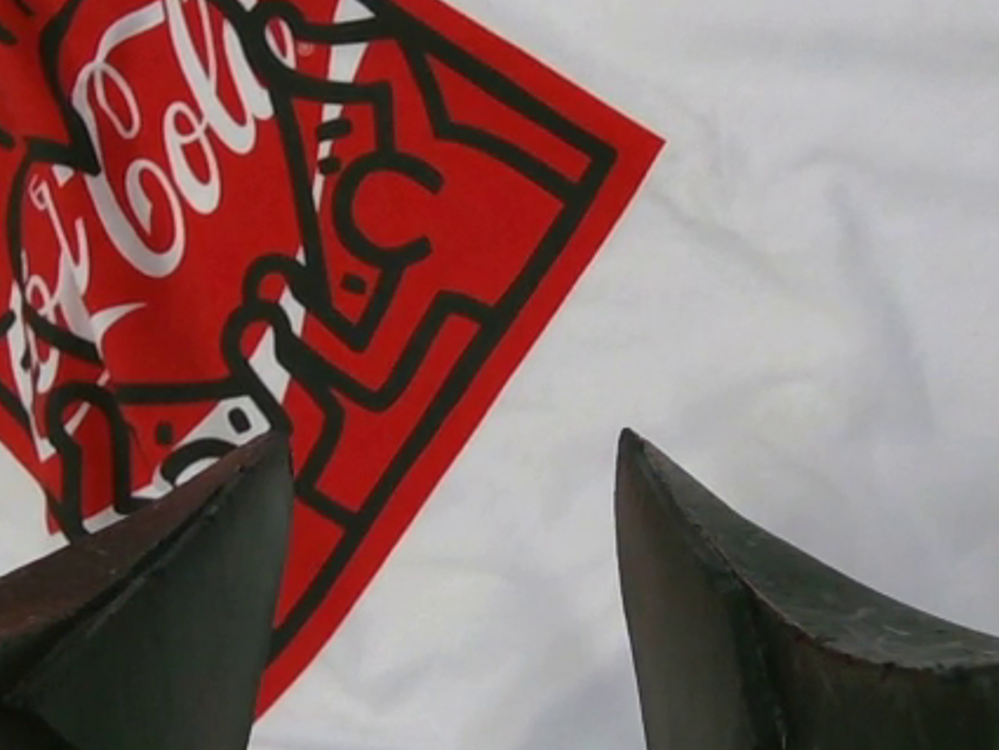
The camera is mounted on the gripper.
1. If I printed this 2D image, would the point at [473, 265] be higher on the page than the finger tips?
yes
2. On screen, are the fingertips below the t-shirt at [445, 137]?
yes
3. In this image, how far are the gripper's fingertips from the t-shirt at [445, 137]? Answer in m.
0.179 meters
